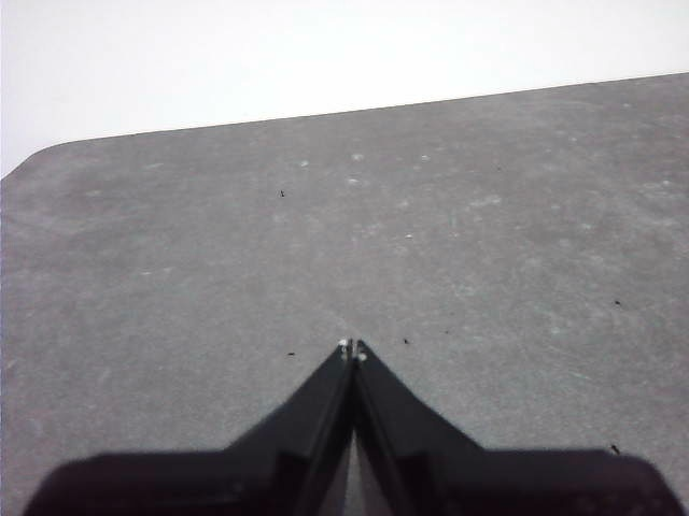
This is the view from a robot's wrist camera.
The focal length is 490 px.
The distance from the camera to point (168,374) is 11.9 inches.
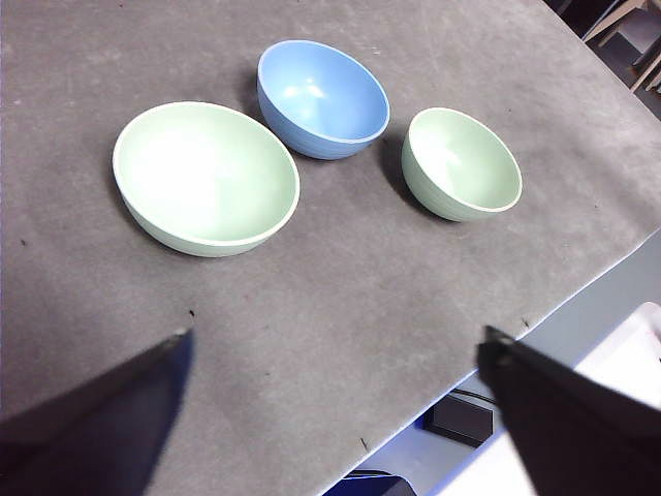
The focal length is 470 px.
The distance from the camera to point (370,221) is 18.5 inches.
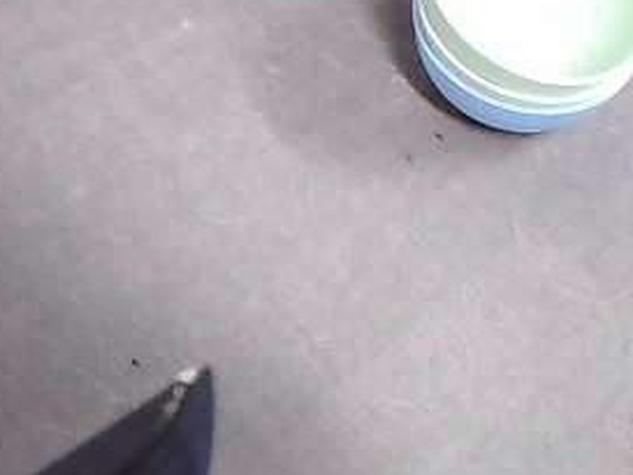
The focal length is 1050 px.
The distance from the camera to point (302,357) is 21.8 inches.
